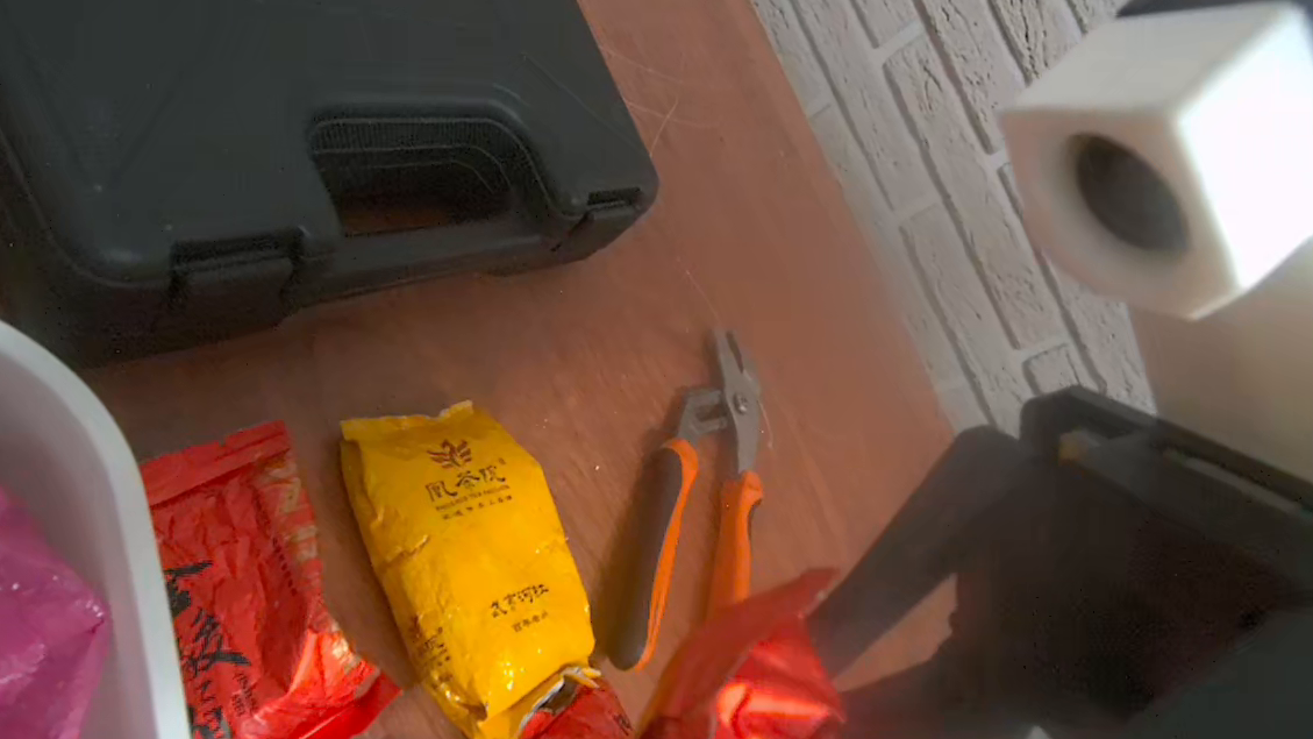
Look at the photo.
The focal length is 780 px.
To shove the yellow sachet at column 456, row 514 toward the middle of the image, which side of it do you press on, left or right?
left
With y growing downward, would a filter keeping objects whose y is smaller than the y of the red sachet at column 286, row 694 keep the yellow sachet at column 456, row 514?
yes
